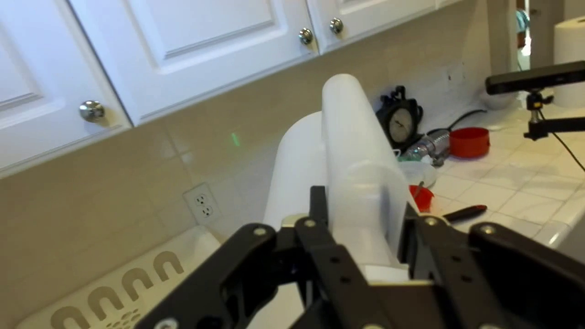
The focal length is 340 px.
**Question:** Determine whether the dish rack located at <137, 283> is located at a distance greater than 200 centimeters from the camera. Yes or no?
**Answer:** No.

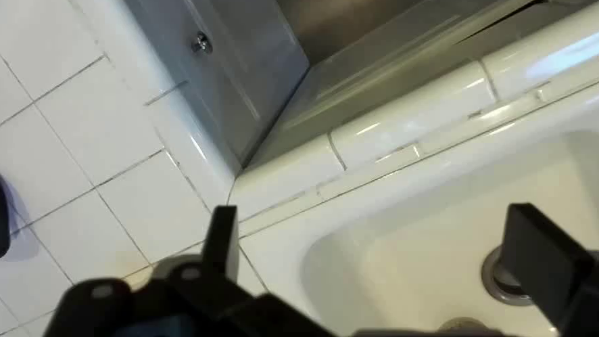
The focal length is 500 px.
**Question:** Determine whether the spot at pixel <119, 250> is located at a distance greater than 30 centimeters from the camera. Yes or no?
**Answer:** Yes.

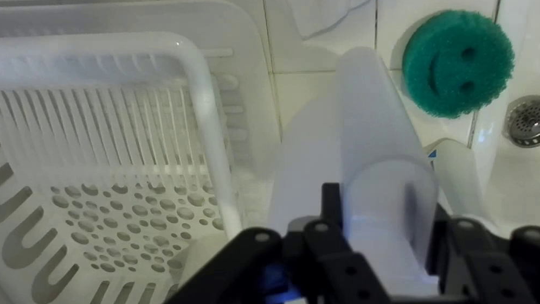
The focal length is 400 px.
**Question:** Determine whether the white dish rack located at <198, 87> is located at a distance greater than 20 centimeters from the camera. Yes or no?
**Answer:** Yes.

